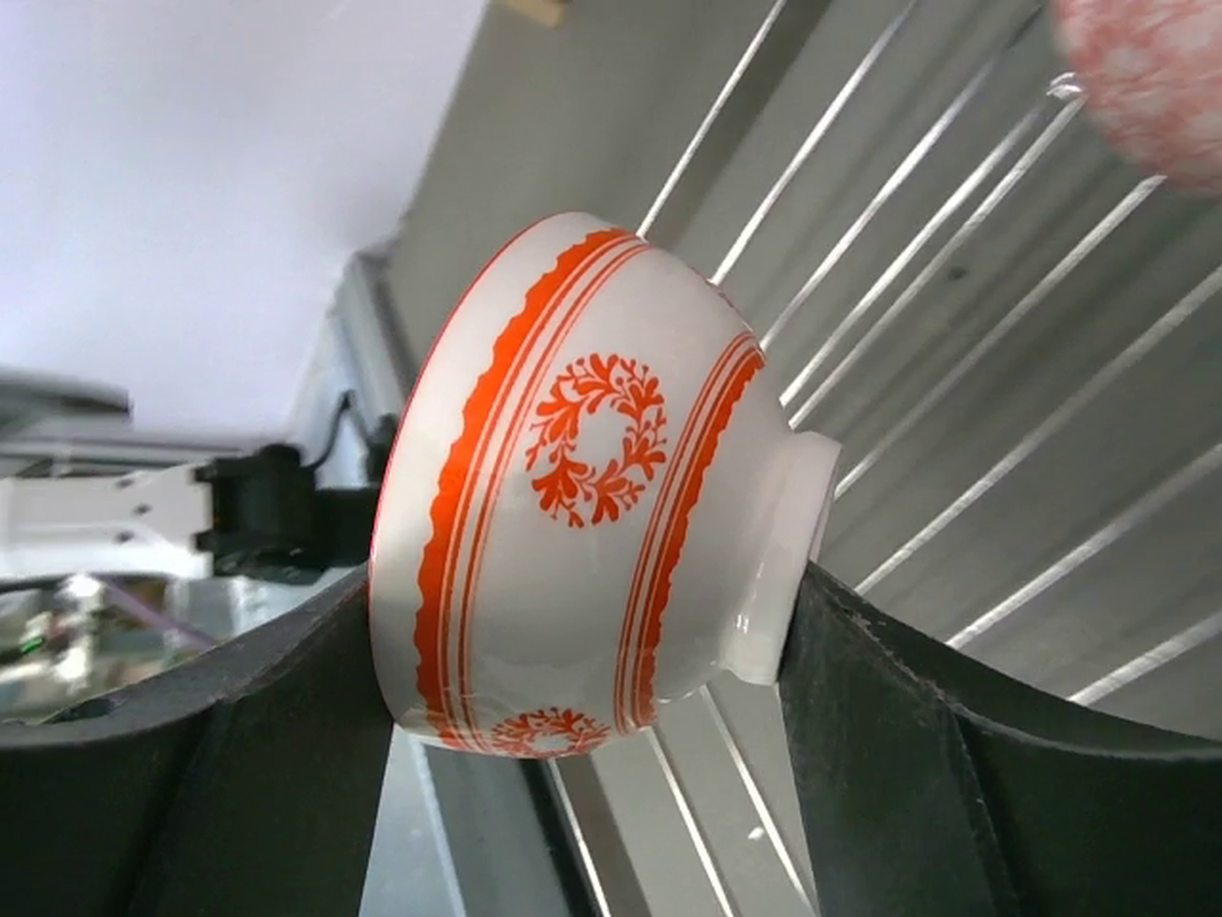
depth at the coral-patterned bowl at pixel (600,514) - 0.111 m
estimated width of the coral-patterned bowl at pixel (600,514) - 0.067 m
